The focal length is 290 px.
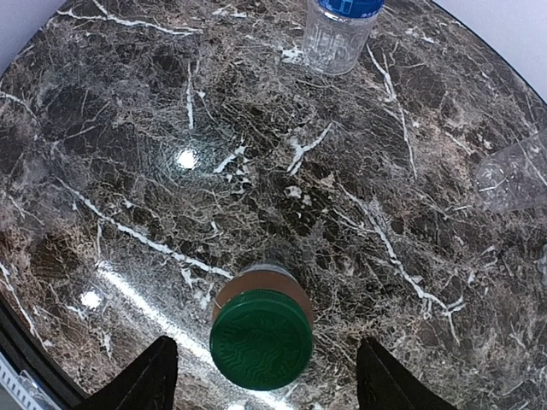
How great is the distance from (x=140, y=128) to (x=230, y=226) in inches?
5.74

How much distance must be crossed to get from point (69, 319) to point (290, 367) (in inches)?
11.35

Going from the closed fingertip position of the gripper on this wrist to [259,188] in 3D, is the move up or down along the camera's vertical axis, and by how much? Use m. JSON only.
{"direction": "up", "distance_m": 0.069}

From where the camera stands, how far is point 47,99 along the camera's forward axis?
11.76 inches

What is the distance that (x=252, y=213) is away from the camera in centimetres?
27.7

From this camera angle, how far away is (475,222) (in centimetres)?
27.4

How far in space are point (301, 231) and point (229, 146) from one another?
109mm

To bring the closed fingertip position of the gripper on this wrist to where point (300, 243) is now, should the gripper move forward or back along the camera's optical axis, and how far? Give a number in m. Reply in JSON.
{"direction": "forward", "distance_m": 0.179}

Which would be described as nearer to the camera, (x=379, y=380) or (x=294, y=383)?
(x=379, y=380)

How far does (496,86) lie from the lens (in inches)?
11.76

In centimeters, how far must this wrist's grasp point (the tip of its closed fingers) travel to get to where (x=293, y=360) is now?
1.2

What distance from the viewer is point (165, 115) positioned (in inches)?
11.47

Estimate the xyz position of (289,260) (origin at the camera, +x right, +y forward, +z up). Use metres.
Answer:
(0.022, 0.270, -0.051)

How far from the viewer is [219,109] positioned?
0.957ft

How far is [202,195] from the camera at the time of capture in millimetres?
279

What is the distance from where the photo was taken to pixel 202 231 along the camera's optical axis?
27.5 cm

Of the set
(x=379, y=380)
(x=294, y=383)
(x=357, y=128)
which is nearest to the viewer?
(x=379, y=380)

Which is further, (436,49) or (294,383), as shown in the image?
(436,49)

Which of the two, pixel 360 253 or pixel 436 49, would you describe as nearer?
pixel 360 253

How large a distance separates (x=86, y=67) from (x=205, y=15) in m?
0.169

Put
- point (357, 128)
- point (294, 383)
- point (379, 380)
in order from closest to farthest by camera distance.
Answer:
1. point (379, 380)
2. point (294, 383)
3. point (357, 128)

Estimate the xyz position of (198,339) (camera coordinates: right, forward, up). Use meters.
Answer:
(-0.065, 0.260, -0.130)

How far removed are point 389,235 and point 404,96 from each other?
16.1cm

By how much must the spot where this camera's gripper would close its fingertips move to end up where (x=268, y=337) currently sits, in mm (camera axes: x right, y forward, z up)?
(1, 6, 4)

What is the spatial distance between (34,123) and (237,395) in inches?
16.17

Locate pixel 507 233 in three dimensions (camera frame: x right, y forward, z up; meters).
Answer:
(0.295, 0.272, -0.034)

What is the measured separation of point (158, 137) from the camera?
0.945ft
